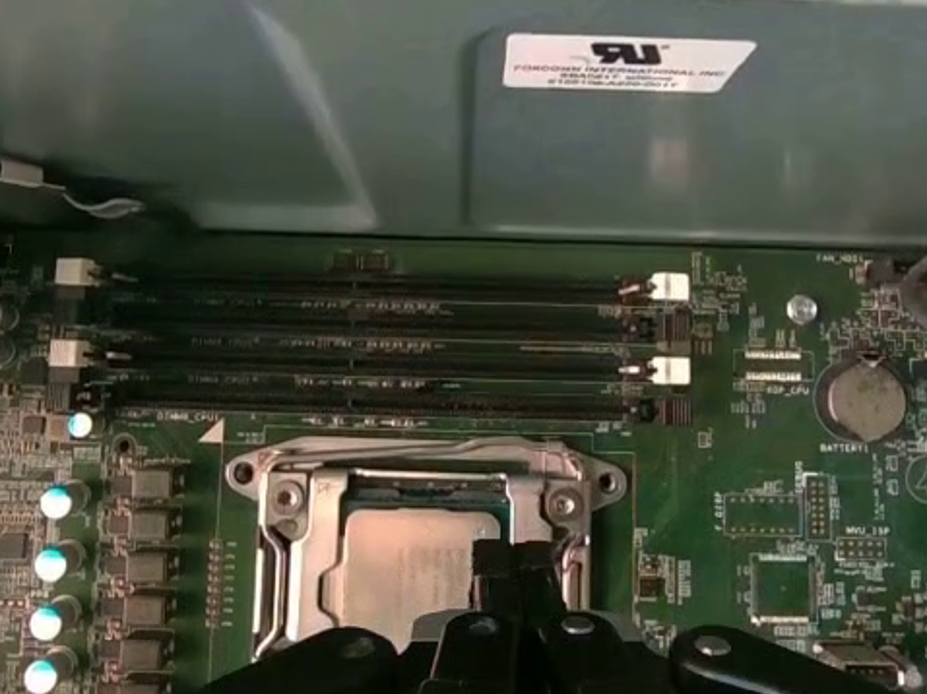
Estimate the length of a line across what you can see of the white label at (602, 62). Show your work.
Physical span ≈ 3.0 cm
Edge pixels: (505, 60), (736, 67)
Span in the image = sqrt((736 - 505)^2 + (67 - 60)^2) = 231 px
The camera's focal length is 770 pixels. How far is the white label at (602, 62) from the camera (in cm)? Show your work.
Distance = focal length * physical span / span in the image = 770 * 3.0 / 231 = 10.0 cm
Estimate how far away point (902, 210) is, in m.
0.170
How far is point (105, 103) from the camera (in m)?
0.128
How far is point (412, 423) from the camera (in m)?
0.200
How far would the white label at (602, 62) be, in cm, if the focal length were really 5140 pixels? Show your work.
Distance = focal length * physical span / span in the image = 5140 * 3.0 / 231 = 66.8 cm
